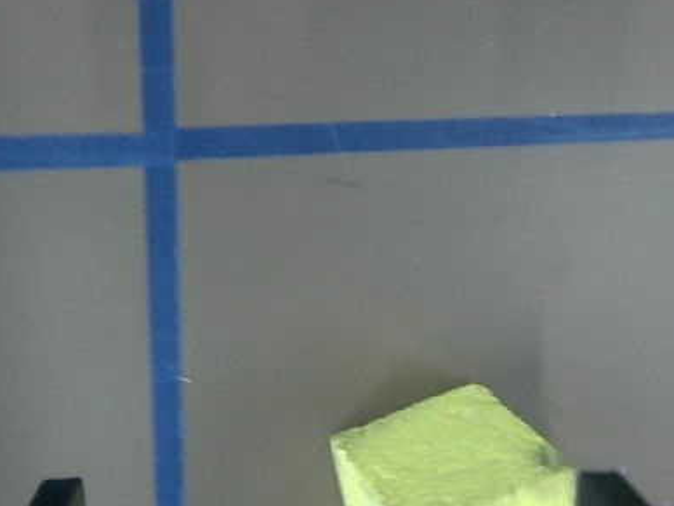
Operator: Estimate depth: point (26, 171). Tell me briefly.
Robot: 22.4 cm.
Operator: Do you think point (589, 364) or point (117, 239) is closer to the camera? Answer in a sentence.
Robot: Point (117, 239) is closest.
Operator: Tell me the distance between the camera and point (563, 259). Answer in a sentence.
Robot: The camera is 30.2 cm from point (563, 259).
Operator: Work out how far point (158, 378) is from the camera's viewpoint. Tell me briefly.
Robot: Maybe 26.0 cm.
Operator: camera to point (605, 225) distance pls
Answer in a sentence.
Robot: I'd say 30.3 cm.
